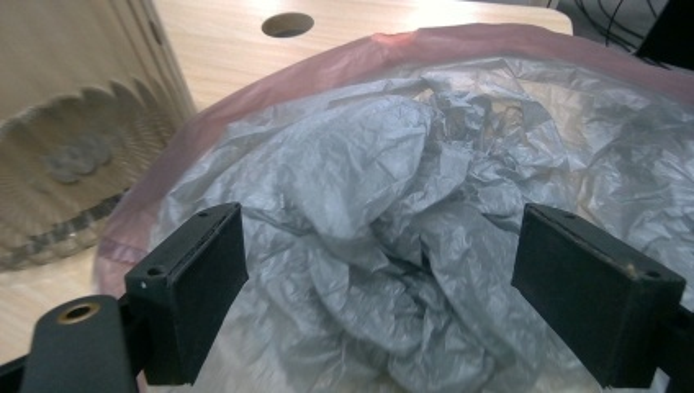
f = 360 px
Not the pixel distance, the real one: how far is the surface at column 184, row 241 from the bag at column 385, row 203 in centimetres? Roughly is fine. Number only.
9
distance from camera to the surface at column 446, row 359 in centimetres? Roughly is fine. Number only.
13
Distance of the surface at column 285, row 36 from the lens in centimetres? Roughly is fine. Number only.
34
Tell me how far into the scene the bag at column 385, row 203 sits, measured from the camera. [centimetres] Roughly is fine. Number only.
15
